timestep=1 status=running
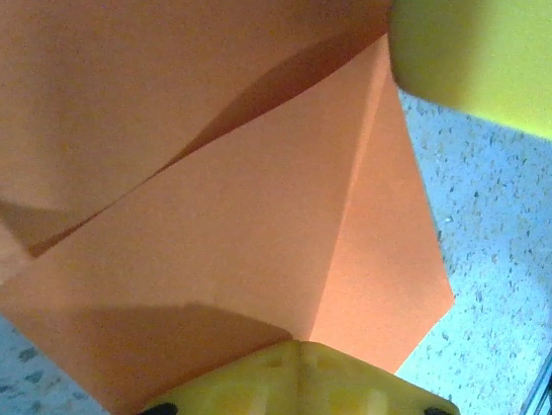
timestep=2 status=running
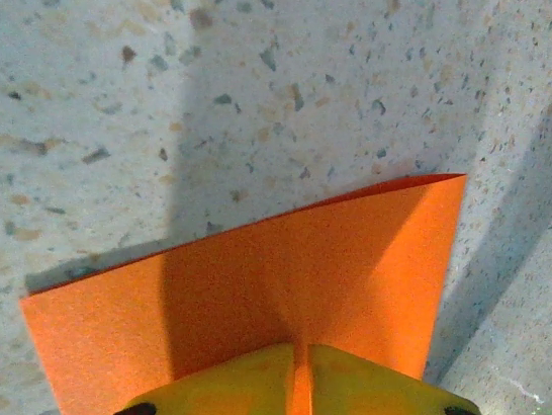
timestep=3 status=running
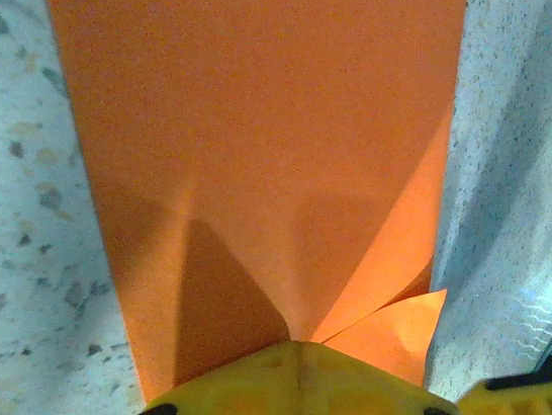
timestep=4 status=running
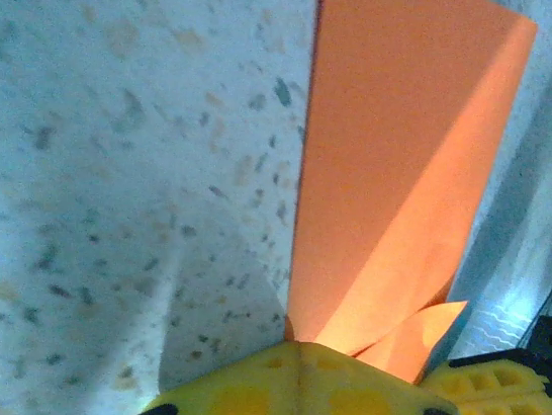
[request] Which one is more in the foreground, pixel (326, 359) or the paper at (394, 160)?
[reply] Pixel (326, 359).
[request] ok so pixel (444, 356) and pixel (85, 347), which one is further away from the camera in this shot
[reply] Pixel (444, 356).
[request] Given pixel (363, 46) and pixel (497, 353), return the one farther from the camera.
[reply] Pixel (497, 353).
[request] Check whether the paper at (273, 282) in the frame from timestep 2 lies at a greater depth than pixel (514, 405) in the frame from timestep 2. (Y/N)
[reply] N.
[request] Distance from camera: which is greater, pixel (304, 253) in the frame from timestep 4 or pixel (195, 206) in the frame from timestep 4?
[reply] Pixel (304, 253) in the frame from timestep 4.
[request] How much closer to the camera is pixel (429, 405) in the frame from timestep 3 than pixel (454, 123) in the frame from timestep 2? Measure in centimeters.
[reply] 4.0 cm.
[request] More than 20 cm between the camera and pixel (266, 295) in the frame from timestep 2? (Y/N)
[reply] N.
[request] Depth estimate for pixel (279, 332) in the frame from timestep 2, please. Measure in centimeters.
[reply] 8.5 cm.
